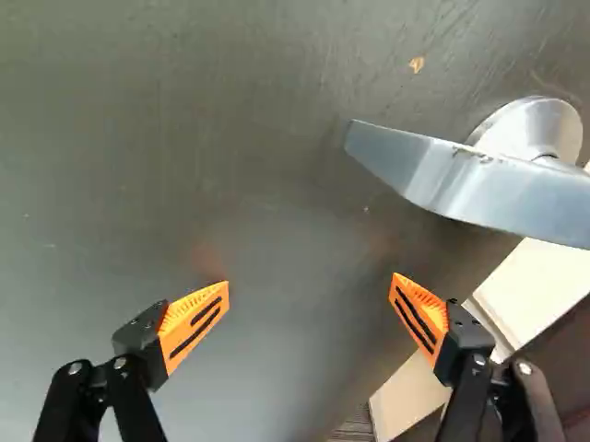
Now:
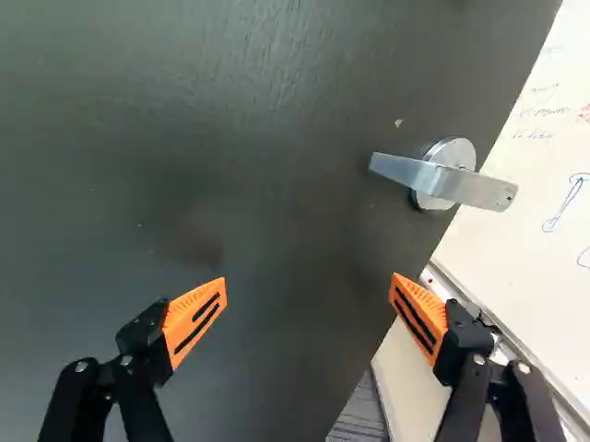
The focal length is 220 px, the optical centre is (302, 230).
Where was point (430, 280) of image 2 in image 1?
hidden
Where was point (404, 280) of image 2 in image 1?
on the gripper
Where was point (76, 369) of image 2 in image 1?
on the gripper
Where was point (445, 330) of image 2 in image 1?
on the gripper
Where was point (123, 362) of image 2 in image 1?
on the gripper
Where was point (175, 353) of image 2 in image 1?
on the gripper
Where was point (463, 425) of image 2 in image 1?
on the gripper
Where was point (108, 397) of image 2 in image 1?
on the gripper
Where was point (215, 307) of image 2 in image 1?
on the gripper
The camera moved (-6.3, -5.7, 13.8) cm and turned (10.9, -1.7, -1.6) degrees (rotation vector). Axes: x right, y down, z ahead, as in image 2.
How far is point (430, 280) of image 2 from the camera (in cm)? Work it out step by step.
Match in image 1: hidden, so can't triangulate
Estimated depth: about 67.9 cm
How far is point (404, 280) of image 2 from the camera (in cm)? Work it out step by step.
Match in image 1: it moves with the camera, so can't triangulate
Estimated depth: about 16.5 cm
